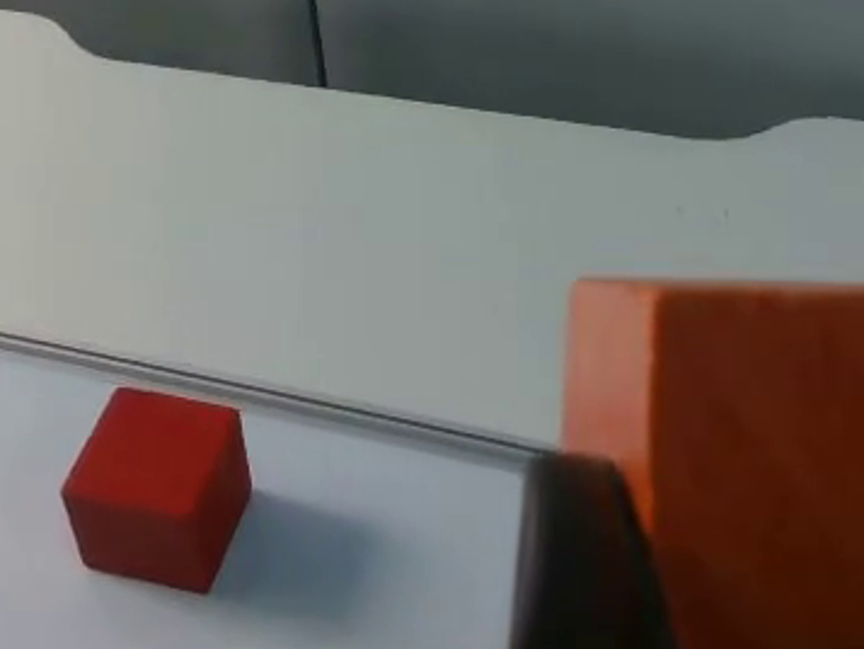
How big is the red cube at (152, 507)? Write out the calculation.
Real size ≈ 6.7 cm
Opposite edges: (137, 577), (177, 397)
Size in the image = √((177 - 137)² + (577 - 397)²) = 184 px
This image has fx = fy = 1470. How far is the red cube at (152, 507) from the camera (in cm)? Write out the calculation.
Depth = focal length · real size / size in the image = 1470 · 6.7 / 184 = 53.5 cm
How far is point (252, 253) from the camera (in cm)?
68.6
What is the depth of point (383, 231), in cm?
69.1
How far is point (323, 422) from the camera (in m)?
0.603
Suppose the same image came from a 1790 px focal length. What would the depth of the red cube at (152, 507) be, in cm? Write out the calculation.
Depth = focal length · real size / size in the image = 1790 · 6.7 / 184 = 65.2 cm
